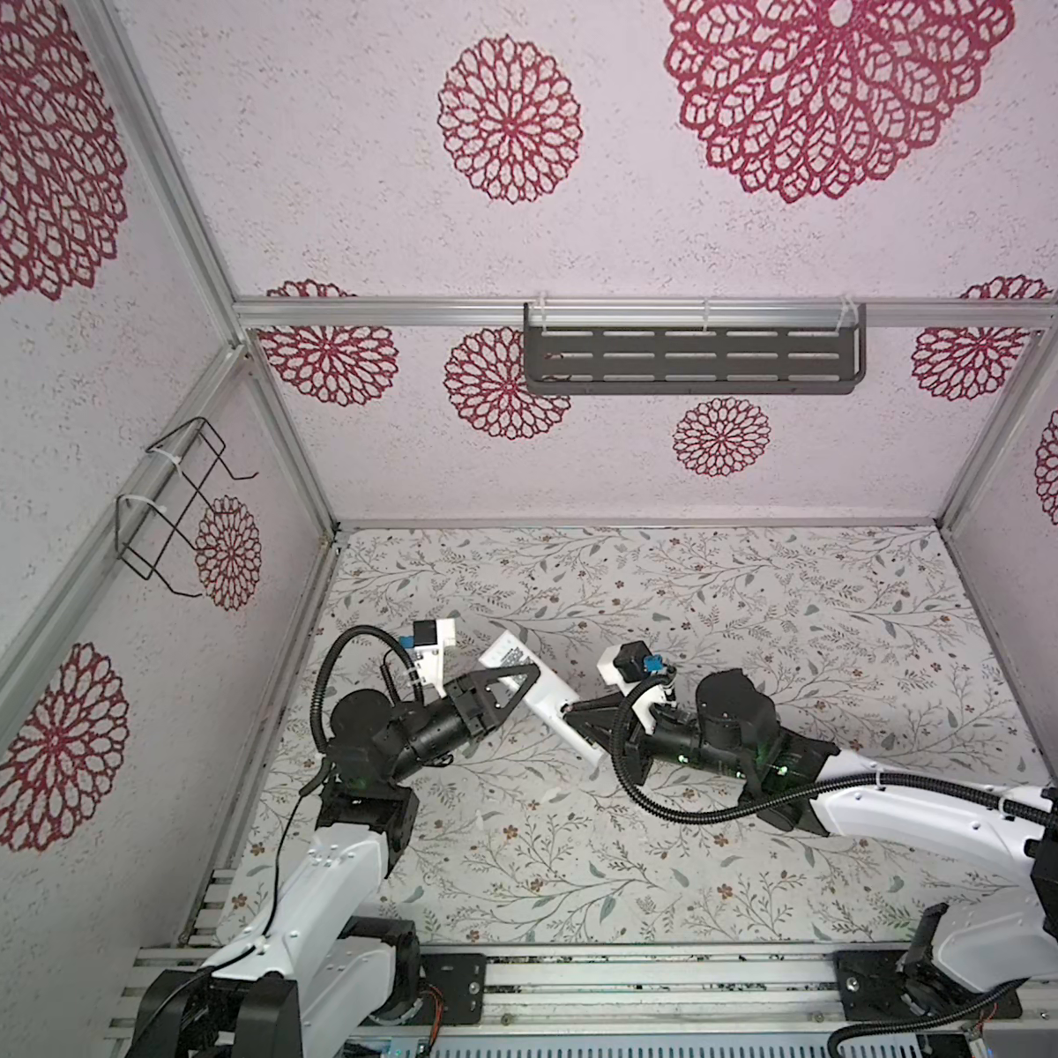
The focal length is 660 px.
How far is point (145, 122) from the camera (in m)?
0.754
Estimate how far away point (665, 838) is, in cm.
86.9
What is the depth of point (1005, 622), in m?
1.128
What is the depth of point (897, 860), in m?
0.853
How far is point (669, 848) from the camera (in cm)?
85.7
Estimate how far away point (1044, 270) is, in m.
0.924
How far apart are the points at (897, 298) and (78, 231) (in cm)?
101.1
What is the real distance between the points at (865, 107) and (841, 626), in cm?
71.2
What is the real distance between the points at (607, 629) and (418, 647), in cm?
42.2
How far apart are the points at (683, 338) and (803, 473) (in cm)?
36.6
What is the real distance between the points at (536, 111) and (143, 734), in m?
0.877
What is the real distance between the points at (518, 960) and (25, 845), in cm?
51.8
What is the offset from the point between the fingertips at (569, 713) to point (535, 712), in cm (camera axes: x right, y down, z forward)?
-3.9, 0.0, 0.7
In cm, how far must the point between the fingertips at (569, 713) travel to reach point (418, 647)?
18.2
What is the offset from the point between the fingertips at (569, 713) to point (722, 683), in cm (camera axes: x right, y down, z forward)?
14.9, -5.2, -12.4
